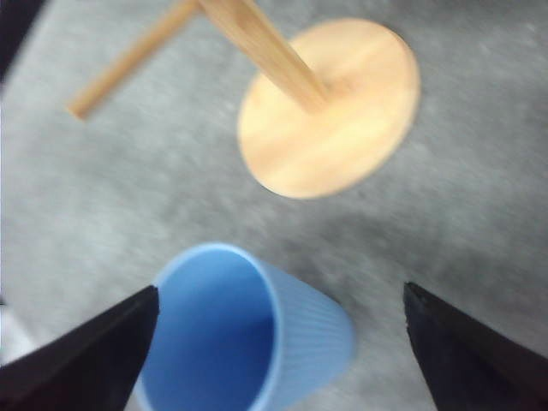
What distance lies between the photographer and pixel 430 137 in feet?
0.834

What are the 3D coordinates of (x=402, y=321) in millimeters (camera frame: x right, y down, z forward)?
(71, 69, 230)

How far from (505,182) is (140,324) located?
20.8cm

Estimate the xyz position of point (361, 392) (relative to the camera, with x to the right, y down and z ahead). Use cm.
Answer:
(4.8, 11.2, 23.1)

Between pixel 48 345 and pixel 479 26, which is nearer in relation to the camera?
pixel 48 345

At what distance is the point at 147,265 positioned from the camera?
36.5 centimetres

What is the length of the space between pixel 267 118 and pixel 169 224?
0.458 feet

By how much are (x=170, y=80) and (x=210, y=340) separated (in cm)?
31.9

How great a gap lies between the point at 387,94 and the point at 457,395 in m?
0.213

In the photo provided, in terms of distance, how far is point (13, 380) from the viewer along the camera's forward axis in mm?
72

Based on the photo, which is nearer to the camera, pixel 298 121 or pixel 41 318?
pixel 298 121

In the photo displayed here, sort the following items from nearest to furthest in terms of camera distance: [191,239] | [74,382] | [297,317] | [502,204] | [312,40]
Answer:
[74,382]
[297,317]
[502,204]
[312,40]
[191,239]

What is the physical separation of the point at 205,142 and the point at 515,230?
0.269 metres

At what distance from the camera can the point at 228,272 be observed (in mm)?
208

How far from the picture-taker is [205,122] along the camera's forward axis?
15.08 inches

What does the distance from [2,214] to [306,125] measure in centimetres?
51.4

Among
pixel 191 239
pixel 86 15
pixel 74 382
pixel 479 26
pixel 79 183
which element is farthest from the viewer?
pixel 86 15

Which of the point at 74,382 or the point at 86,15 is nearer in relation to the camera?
the point at 74,382

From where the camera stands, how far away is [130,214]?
0.403 m

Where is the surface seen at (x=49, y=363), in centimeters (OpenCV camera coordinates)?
(-4.7, 3.2, 7.9)

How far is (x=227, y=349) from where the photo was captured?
23.0cm

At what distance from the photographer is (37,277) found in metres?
0.460

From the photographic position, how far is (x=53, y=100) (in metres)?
0.593
